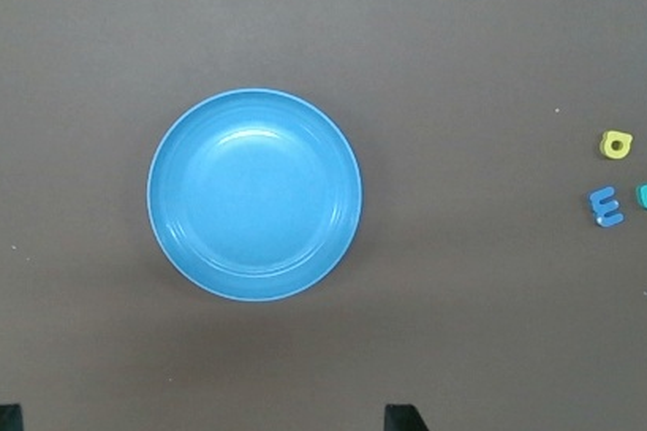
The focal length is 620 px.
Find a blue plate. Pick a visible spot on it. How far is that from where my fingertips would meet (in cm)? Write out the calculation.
Where the fingertips would meet: pixel (205, 418), depth ≈ 16.4 cm
Blue plate: pixel (255, 183), depth ≈ 57.7 cm
Forward = object depth − fingertip depth = 57.7 − 16.4 = 41.3 cm
Right of the fingertips ≈ 2.1 cm
Down from the fingertips ≈ -6.5 cm
Straight-line distance = √(forward² + right² + down²) = √(41.3² + 2.1² + (-6.5)²) = 41.9 cm
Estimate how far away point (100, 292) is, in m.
0.602
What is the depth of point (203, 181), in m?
0.577
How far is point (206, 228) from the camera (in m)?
0.582
